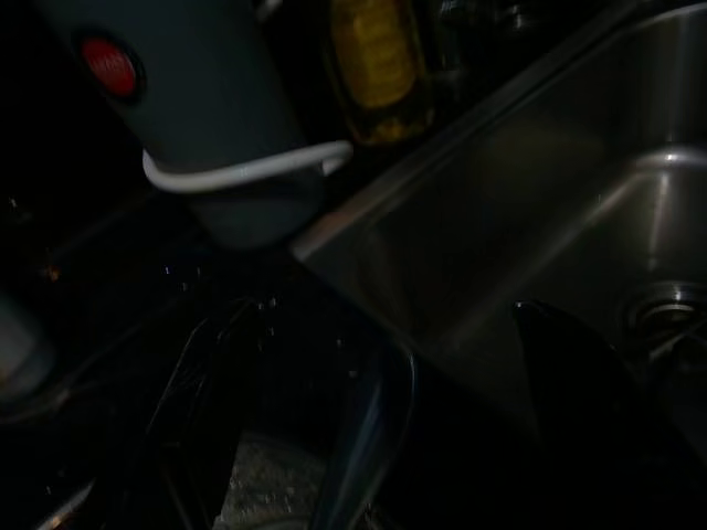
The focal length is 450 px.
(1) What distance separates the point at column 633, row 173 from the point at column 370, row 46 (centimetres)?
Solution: Approximately 36.8 centimetres.
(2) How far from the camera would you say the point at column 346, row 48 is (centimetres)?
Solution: Somewhere near 37.1 centimetres.
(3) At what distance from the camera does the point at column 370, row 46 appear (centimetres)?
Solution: Its depth is about 37.0 centimetres.
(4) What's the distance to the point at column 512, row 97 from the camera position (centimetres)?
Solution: Roughly 43.0 centimetres from the viewpoint.
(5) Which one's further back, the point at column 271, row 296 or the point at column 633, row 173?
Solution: Farther: the point at column 633, row 173
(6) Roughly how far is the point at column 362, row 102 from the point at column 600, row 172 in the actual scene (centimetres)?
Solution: Around 31.0 centimetres.
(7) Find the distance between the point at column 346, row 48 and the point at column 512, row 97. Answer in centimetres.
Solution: Around 17.0 centimetres.
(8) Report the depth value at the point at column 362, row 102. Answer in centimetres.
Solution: Its depth is about 39.3 centimetres.
